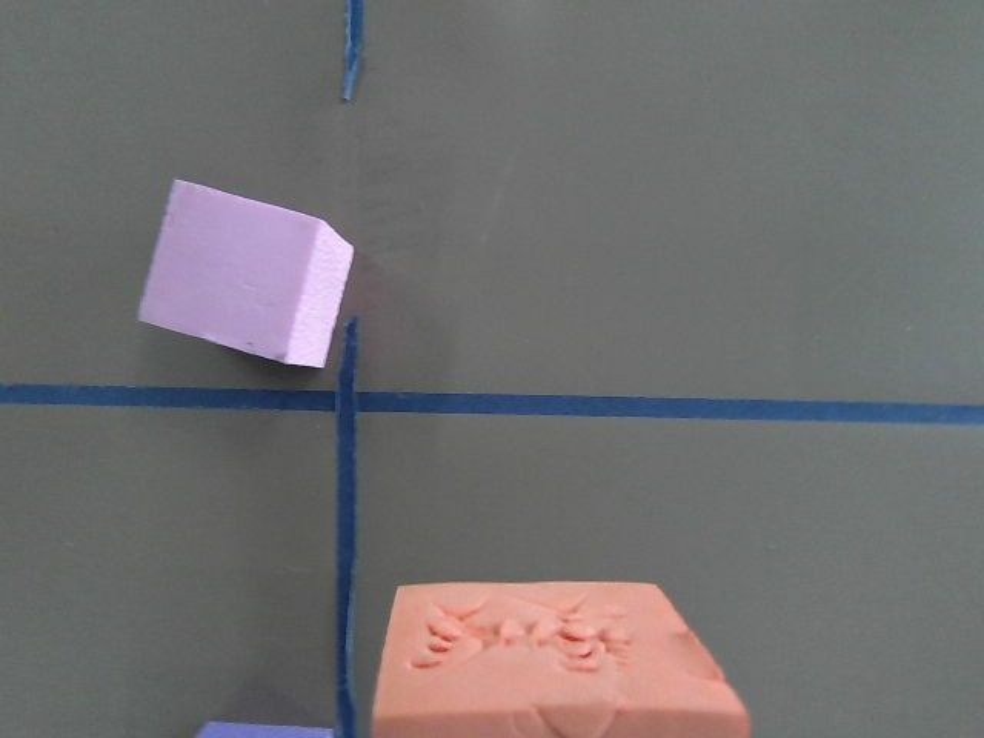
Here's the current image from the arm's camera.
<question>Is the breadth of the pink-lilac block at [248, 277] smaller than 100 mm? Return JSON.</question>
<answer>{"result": true}</answer>
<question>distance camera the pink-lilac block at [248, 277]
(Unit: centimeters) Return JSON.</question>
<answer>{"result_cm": 28.3}</answer>
